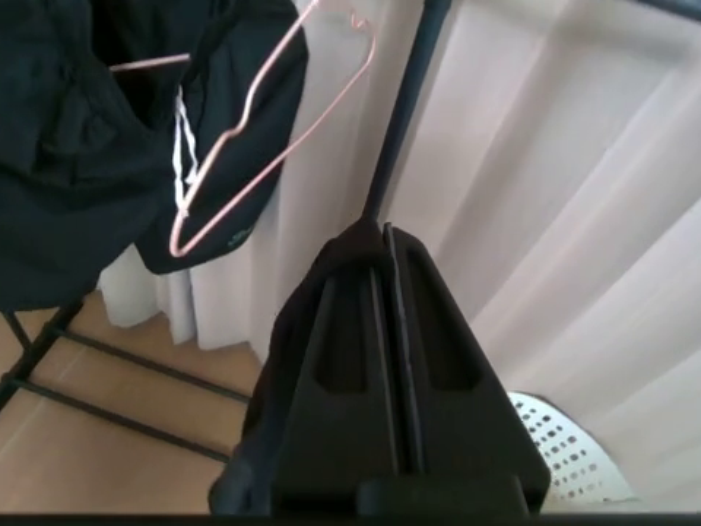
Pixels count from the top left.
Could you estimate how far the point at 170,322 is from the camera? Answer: 131.1 cm
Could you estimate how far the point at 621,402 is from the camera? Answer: 102.0 cm
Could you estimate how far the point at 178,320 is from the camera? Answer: 125.7 cm
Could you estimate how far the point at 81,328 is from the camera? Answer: 136.3 cm
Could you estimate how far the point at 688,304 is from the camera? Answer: 78.7 cm
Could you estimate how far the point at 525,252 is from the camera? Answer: 77.0 cm
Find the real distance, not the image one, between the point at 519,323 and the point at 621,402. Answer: 29.3 cm
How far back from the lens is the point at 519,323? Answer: 98.3 cm
